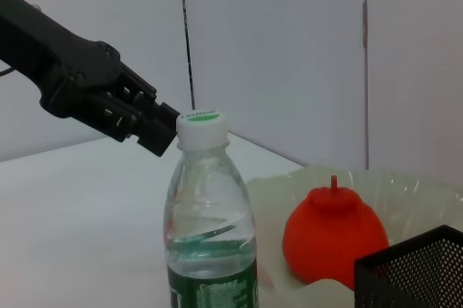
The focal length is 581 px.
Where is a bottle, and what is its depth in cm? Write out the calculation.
Location: (210, 238)
Edges: (163, 222), (251, 217)
Apparent size = √((251 − 163)² + (222 − 217)²) = 88 px
Actual size ≈ 5.6 cm
Distance from the camera = focal length × actual size ÷ apparent size = 581 × 5.6 ÷ 88 = 37.0 cm
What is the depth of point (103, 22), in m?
0.886
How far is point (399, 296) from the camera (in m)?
0.285
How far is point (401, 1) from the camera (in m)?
0.549
